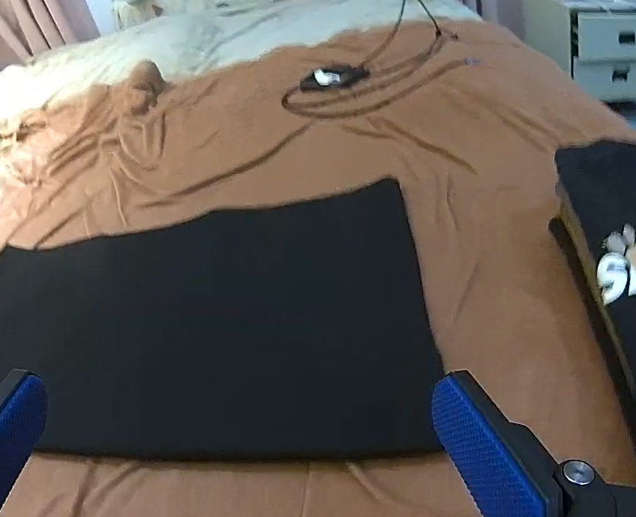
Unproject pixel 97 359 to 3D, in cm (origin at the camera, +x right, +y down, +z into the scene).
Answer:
(-22.1, 10.5, 43.8)

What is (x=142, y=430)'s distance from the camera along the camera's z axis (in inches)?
14.30

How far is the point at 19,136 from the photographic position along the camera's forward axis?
1.027m

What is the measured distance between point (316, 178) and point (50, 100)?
92.9 cm

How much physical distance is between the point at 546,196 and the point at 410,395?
30.7 cm

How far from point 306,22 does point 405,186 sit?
903mm

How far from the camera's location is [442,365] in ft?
1.190

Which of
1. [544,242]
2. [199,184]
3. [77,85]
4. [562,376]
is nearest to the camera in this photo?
[562,376]

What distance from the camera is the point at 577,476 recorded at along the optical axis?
7.9 centimetres

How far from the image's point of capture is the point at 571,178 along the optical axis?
0.401 metres

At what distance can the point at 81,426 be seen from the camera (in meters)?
0.372

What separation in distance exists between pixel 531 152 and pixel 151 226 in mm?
520

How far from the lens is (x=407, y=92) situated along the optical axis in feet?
2.430

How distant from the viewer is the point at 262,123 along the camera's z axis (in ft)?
2.540

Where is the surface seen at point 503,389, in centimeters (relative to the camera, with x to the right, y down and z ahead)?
(14.7, 10.1, 34.1)

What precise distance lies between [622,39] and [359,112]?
1.239 meters

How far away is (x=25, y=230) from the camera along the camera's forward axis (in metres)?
0.686

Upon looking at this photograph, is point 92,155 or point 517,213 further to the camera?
point 92,155

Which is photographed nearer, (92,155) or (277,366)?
(277,366)

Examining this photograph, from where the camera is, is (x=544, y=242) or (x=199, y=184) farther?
(x=199, y=184)

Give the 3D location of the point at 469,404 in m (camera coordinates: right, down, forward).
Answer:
(0.038, 0.035, 0.108)

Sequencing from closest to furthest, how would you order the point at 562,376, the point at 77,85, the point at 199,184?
1. the point at 562,376
2. the point at 199,184
3. the point at 77,85

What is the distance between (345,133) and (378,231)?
0.257 m
